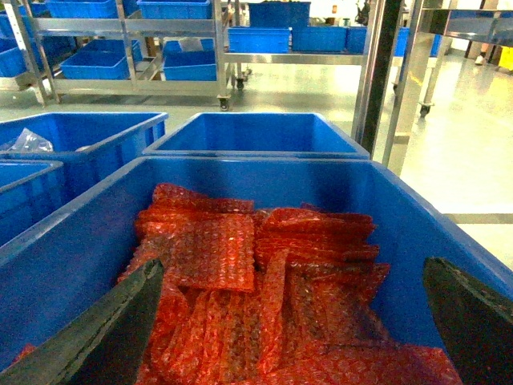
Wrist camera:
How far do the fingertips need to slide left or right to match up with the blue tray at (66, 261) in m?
left 0.180 metres
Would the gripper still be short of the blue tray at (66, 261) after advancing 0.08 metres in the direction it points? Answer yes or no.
yes
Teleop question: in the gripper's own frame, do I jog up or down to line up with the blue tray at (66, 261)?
down
